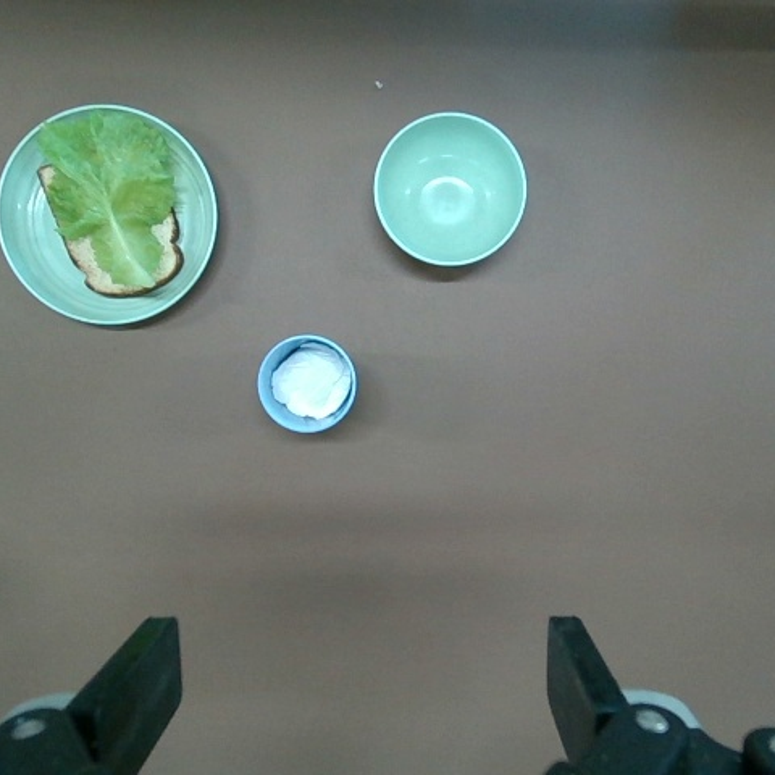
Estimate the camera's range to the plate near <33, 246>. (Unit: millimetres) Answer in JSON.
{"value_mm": 578}
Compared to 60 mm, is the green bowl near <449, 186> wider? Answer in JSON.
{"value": true}
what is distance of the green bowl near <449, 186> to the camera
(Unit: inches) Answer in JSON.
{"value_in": 23.4}
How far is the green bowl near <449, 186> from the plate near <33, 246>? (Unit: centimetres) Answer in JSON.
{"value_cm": 39.4}
